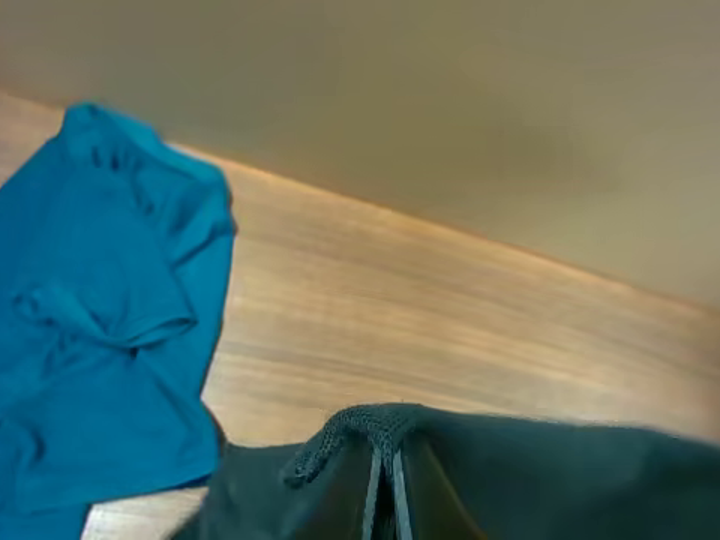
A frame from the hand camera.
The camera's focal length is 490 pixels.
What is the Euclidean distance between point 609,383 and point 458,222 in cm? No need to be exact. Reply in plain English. About 29 centimeters apart.
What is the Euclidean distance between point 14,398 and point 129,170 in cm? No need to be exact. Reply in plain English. About 26 centimeters apart.
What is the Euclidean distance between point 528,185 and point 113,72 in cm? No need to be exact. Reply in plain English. About 47 centimeters apart.
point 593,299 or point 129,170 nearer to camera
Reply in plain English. point 129,170
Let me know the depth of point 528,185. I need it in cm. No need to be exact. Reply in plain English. The camera is 55 centimeters from point 528,185.
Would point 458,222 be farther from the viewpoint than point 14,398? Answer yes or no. Yes.
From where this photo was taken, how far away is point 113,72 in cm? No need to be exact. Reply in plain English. Around 54 centimeters.
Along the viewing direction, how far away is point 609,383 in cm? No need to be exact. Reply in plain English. Roughly 61 centimeters from the viewpoint.
